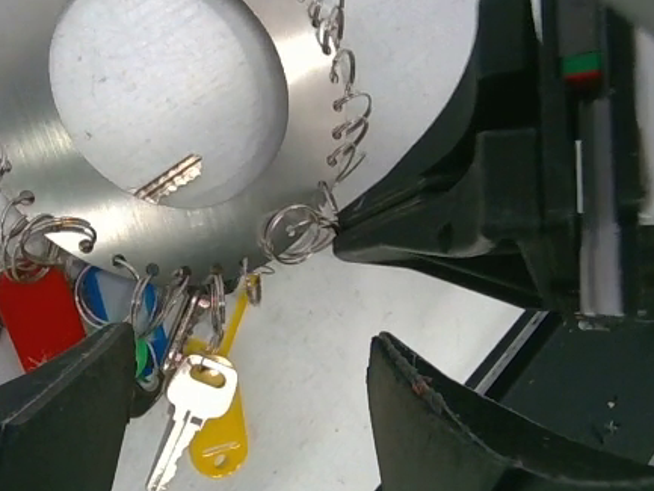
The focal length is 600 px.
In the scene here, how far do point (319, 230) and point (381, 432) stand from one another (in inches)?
4.66

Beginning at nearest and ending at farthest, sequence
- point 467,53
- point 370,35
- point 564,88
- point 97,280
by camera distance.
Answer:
point 564,88 < point 97,280 < point 370,35 < point 467,53

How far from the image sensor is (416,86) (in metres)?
0.284

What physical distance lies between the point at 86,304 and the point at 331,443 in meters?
0.122

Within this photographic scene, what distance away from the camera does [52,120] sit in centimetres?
18.8

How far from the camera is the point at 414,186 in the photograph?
0.179 m

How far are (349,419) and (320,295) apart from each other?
0.057 meters

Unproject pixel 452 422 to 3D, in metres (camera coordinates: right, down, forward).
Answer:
(0.018, 0.026, 0.088)

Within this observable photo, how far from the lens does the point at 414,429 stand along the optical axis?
99 millimetres

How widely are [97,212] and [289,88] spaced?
0.093m

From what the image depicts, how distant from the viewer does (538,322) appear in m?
0.340

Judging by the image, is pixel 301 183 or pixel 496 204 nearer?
pixel 496 204

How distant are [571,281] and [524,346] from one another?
0.197 metres

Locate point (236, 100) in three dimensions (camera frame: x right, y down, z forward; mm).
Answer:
(-35, -56, 228)

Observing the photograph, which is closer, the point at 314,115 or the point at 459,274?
the point at 459,274

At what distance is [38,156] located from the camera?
18.5cm

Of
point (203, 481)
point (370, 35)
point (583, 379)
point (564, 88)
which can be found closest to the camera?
point (564, 88)

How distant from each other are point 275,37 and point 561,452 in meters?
0.201

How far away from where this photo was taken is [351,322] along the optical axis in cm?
26.0

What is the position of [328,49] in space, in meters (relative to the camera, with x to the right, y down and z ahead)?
(0.000, -0.082, 0.252)

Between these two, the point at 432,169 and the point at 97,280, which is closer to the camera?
the point at 432,169

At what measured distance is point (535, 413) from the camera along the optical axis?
1.096 ft

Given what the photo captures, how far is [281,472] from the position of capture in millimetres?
238
